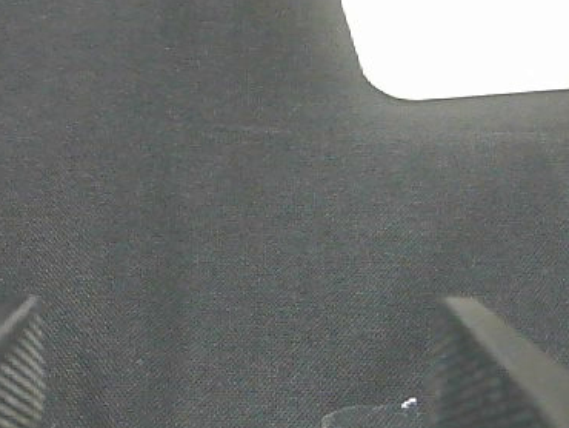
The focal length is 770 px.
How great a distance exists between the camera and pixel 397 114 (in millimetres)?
488

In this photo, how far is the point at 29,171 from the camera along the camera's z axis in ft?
1.461

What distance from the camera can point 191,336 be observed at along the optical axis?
390 mm

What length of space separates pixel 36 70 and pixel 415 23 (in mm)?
247

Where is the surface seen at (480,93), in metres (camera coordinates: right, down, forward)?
(0.124, -0.077, 0.494)

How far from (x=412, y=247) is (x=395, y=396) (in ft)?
0.285

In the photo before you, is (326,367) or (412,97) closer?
(326,367)

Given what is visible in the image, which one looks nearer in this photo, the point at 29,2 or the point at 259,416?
the point at 259,416

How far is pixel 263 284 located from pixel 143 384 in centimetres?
8.1

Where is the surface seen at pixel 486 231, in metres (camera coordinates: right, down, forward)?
(0.112, 0.009, 0.438)

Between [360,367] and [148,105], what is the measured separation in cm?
21.2

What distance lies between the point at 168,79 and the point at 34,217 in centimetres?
13.1

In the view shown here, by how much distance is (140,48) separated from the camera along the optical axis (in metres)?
0.513

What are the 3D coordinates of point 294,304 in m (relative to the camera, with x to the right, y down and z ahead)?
(0.005, 0.046, 0.404)

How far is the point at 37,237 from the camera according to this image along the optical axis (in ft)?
1.374

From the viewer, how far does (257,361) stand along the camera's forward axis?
38.3 cm

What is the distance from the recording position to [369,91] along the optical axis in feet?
1.638

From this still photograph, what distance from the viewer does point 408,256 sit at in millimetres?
425

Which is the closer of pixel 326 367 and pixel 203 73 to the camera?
pixel 326 367

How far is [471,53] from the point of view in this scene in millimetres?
458

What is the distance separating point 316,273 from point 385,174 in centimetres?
8.1
